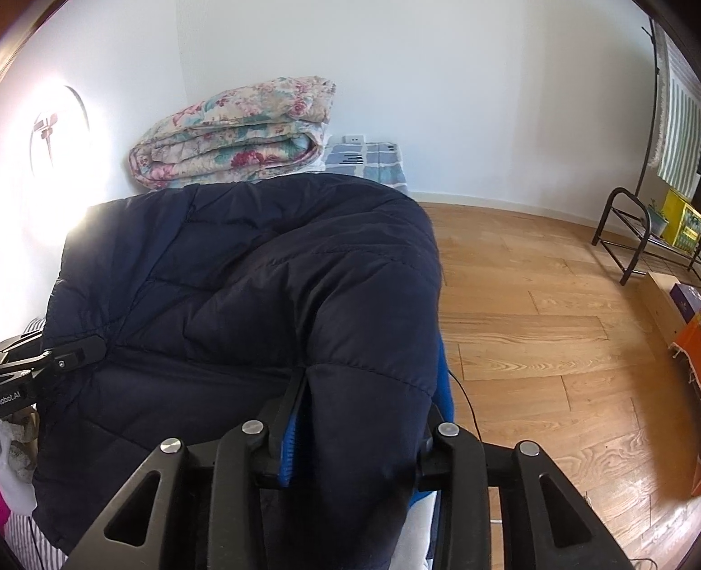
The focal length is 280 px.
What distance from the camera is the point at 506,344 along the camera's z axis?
0.657m

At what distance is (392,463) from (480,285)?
0.857m

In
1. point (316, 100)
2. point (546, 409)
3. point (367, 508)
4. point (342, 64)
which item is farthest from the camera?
point (342, 64)

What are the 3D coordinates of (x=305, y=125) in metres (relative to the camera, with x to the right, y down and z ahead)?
(-0.124, -0.448, 0.683)

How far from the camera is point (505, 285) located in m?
0.824

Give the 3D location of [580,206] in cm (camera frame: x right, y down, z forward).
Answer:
(123.8, -44.5, 107.8)

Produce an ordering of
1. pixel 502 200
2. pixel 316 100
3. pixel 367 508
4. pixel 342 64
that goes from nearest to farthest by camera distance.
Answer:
1. pixel 367 508
2. pixel 316 100
3. pixel 342 64
4. pixel 502 200

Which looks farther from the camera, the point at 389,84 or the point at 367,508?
the point at 389,84

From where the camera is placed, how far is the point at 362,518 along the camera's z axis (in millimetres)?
65

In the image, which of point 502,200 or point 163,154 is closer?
point 163,154

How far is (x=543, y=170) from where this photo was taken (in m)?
1.017

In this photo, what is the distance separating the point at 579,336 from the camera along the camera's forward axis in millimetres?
640

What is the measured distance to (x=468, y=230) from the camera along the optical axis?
106.6 centimetres

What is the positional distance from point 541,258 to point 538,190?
0.434 metres

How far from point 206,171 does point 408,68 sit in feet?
2.775

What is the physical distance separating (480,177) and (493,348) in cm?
84.0

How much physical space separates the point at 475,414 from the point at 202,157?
3.439 ft

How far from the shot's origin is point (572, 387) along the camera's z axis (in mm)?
527

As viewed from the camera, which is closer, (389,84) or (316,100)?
(316,100)

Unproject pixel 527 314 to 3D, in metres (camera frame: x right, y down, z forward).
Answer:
(0.540, 0.083, 0.724)

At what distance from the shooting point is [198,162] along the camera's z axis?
2.419 ft

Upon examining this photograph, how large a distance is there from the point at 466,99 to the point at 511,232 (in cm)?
60.3

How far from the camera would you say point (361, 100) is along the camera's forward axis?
95.6cm
